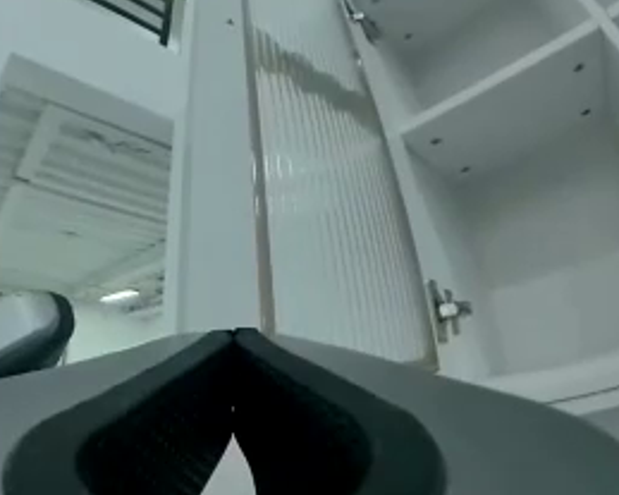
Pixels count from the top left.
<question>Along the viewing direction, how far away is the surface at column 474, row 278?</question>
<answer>21.2 inches</answer>
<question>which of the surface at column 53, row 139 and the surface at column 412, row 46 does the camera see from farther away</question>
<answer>the surface at column 53, row 139</answer>
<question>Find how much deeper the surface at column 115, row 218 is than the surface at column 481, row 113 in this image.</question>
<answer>93.2 inches</answer>
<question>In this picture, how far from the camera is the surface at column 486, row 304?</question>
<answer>22.1 inches</answer>
